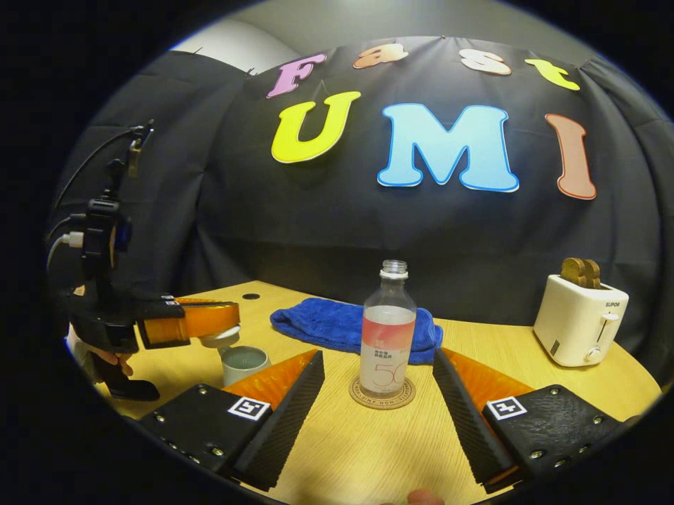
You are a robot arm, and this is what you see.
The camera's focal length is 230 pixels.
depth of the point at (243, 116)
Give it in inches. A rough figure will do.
33 inches
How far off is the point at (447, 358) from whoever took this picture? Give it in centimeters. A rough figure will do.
11 centimeters
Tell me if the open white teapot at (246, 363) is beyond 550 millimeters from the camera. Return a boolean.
false
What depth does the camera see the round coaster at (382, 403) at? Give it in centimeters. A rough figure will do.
22 centimeters
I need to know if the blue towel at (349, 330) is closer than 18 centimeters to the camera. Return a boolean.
false
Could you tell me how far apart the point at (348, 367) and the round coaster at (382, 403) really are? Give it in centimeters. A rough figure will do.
11 centimeters
